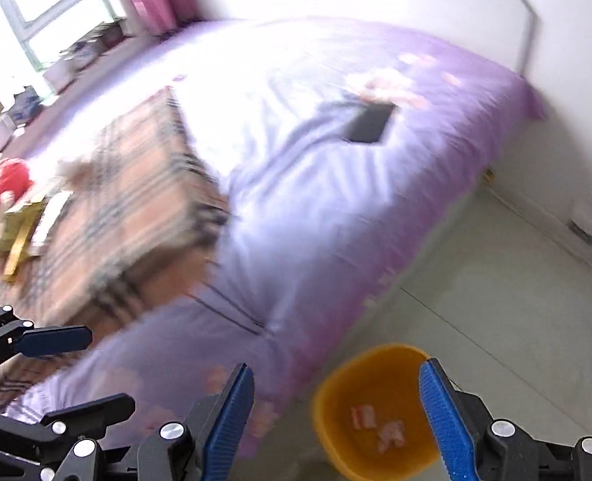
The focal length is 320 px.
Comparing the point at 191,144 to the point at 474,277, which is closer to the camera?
the point at 191,144

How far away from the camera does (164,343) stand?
0.451 metres

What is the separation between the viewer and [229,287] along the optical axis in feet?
1.644

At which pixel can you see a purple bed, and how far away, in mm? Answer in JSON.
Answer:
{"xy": [340, 190], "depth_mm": 533}

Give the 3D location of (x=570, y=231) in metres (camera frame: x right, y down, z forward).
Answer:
(0.911, -0.066, 0.802)

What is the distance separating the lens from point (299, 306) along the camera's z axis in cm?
45.5

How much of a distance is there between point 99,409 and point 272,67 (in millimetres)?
1025

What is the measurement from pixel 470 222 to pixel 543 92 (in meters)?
0.517

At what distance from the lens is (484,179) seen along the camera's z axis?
933 mm

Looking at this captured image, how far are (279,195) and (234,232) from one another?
10.2cm

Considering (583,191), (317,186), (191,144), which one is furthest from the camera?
(583,191)

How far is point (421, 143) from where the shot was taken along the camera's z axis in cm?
55.3

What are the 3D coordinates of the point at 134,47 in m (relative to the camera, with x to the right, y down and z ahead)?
(-1.009, -1.196, 1.534)

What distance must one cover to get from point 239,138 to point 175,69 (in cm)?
83.0

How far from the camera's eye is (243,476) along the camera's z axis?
0.694 meters

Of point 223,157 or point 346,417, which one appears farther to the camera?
point 223,157

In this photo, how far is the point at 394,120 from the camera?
0.626 metres

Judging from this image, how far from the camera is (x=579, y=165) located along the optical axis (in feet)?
2.148
